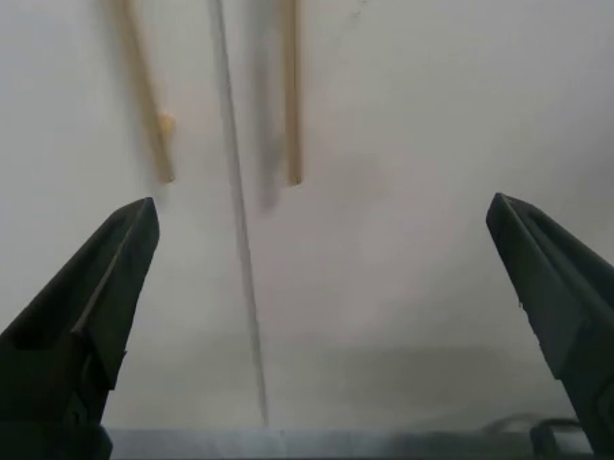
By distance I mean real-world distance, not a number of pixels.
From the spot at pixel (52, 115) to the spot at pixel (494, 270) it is 0.342 m.
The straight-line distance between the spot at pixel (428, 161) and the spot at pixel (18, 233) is 0.296 m.
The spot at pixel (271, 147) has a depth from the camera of 0.272 m.
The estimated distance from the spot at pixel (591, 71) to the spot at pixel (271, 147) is 0.184 m.
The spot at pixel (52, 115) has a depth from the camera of 0.250 m.
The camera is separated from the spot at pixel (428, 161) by 0.285 m.
